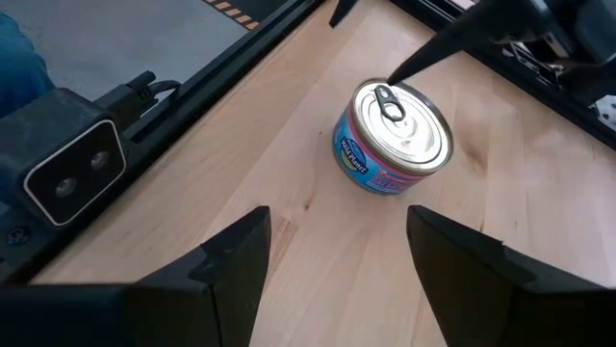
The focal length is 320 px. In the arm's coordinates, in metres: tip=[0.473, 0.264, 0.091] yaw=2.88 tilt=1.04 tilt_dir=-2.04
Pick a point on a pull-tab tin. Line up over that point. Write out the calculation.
Pull-tab tin: pixel (395, 137)
Where the gripper would land: (273, 295)
Gap right in the picture ≈ 0.068 m
Gap up in the picture ≈ 0.102 m
Picture right, in the arm's axes = (cos(yaw), sin(yaw)) = (cos(2.88), sin(2.88)) = (-0.966, 0.259)
Picture up, in the arm's axes = (-sin(yaw), cos(yaw)) = (-0.259, -0.966)
Move = gap right × picture right + gap up × picture up = 0.068 × (-0.966, 0.259) + 0.102 × (-0.259, -0.966) = (-0.092, -0.081) m
Target = tip + move = (0.473, 0.264) + (-0.092, -0.081) = (0.381, 0.183) m
Length of the move = √((-0.092)² + (-0.081)²) = 0.123 m
Lined up to begin with (within 0.02 m)? 0.123 ≥ 0.02, so no
